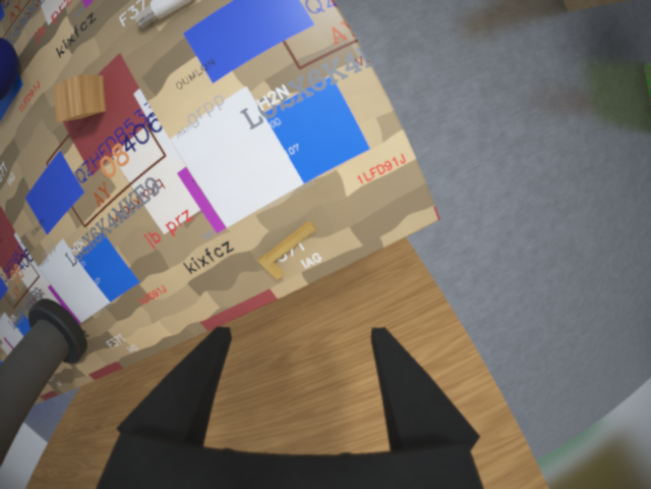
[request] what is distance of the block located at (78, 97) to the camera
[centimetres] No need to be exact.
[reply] 16 centimetres
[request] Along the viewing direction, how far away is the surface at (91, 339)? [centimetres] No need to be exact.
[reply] 29 centimetres
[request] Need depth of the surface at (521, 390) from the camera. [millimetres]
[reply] 1777 millimetres
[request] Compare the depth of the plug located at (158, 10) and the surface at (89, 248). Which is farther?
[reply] The surface at (89, 248)
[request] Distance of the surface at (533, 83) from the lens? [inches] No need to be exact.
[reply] 38 inches
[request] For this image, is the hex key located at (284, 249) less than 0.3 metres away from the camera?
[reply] Yes
